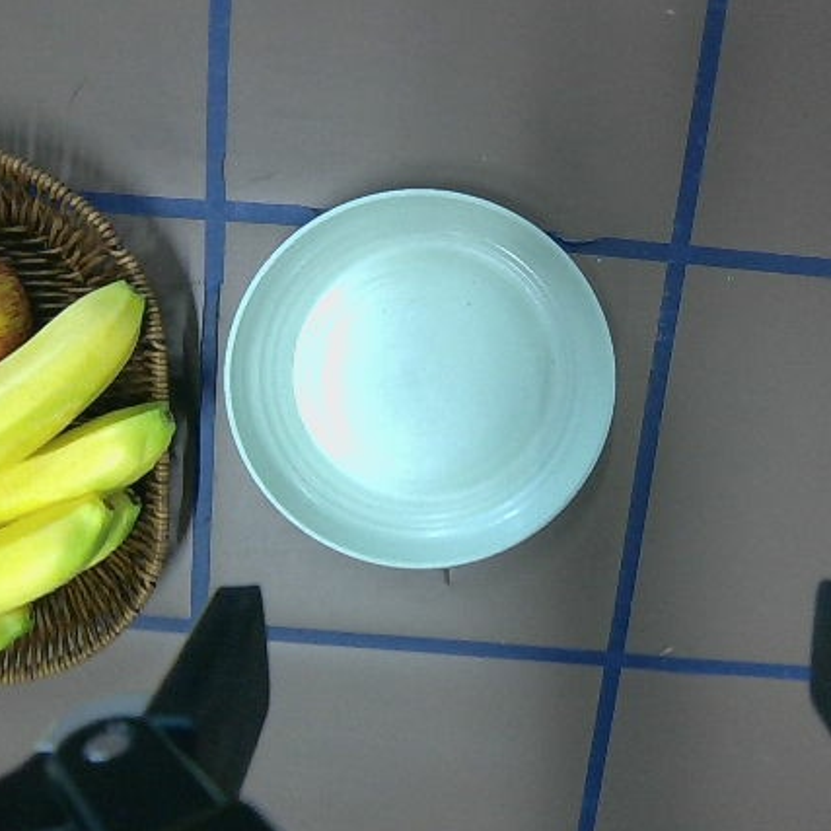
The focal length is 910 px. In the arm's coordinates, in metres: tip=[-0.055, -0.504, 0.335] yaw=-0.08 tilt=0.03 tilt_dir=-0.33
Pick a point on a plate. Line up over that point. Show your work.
Plate: pixel (421, 388)
Spot straight below the gripper: (489, 324)
Offset right in the picture ≈ -0.036 m
Offset up in the picture ≈ -0.034 m
Picture right, in the arm's axes = (cos(yaw), sin(yaw)) = (cos(-0.08), sin(-0.08)) = (0.997, -0.080)
Picture up, in the arm's axes = (-sin(yaw), cos(yaw)) = (0.080, 0.997)
Move = offset right * picture right + offset up * picture up = -0.036 * (0.997, -0.080) + (-0.034) * (0.080, 0.997) = (-0.039, -0.031) m
Target = tip + move = (-0.055, -0.504) + (-0.039, -0.031) = (-0.094, -0.535) m
Distance to move = sqrt((-0.039)^2 + (-0.031)^2) = 0.050 m
Lined up before the move (within 0.02 m)? 0.050 >= 0.02, so no
